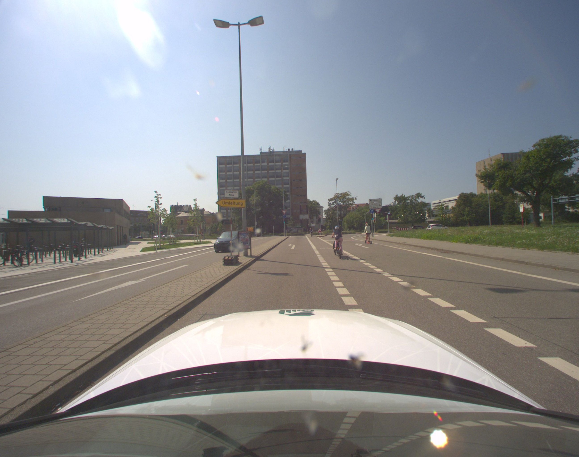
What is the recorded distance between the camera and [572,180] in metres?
61.4

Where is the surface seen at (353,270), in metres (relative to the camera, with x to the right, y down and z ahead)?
(2.16, 1.53, 7.80)

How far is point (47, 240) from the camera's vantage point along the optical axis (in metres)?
25.5

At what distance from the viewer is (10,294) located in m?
5.89

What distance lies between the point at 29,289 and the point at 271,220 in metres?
69.8

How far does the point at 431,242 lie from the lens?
17254 millimetres

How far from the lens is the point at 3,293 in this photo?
20.0 feet

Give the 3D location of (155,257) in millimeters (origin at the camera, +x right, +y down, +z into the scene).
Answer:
(-8749, 1901, 13698)

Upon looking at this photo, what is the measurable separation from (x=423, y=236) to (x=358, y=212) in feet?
156

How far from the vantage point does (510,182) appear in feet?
87.9

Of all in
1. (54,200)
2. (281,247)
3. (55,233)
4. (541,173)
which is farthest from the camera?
(54,200)

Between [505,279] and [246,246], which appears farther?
[246,246]

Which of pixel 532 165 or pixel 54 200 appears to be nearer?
pixel 532 165

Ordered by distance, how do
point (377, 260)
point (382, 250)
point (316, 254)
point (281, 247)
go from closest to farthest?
point (377, 260) < point (316, 254) < point (382, 250) < point (281, 247)

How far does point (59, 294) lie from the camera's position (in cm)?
558

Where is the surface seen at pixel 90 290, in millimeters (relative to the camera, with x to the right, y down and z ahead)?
(-5459, 1682, 5814)

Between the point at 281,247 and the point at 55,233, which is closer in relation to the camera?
the point at 281,247

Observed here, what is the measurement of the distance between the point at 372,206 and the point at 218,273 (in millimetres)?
26452

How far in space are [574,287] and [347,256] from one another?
704 centimetres

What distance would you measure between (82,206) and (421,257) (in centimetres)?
4593

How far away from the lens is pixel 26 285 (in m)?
6.95

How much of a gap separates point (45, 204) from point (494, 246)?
171 ft

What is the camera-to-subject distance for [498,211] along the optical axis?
7198 cm
